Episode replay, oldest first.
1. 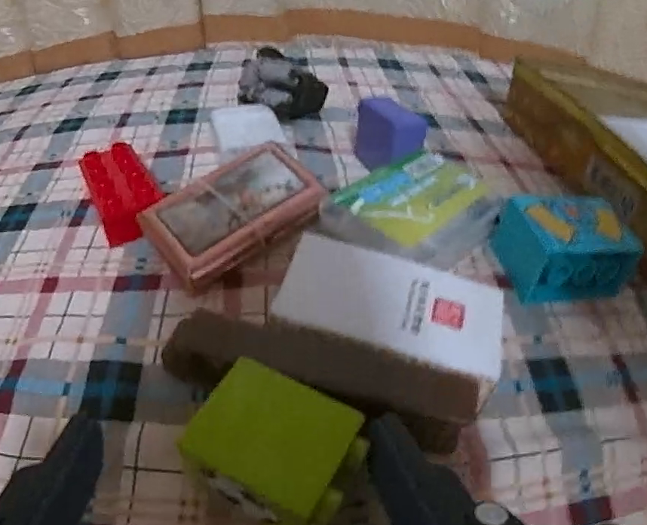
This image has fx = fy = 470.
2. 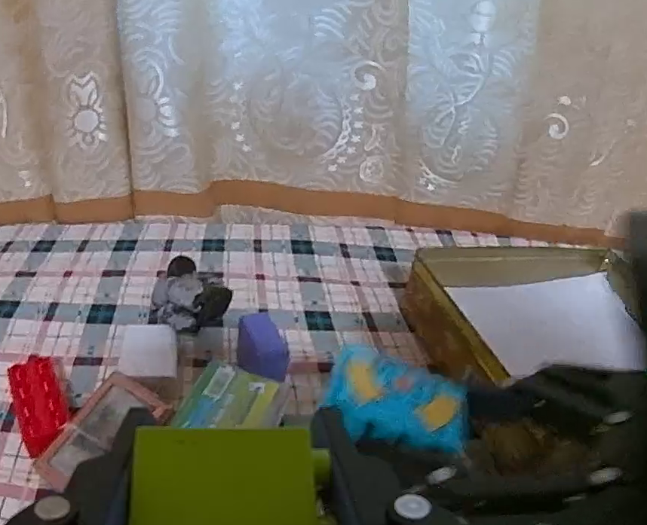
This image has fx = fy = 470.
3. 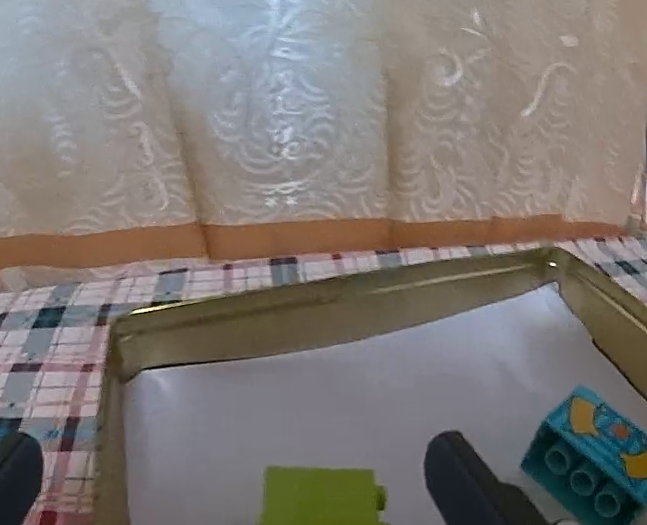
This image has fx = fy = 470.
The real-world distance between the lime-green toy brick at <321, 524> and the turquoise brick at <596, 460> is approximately 11.5 cm.
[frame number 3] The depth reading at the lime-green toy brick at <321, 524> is 12.7 cm.
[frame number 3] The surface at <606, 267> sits 38.6 cm from the camera.
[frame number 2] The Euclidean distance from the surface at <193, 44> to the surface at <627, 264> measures 50.1 cm.
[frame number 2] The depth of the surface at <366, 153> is 46.7 cm.
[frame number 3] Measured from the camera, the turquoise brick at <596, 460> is 15.0 cm away.
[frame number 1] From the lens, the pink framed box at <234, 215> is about 18.2 cm away.
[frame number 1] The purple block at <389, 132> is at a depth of 22.6 cm.
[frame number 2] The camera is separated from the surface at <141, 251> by 40.5 cm.
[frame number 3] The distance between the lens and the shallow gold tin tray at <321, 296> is 24.4 cm.
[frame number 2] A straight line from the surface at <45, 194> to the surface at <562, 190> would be 61.0 cm long.
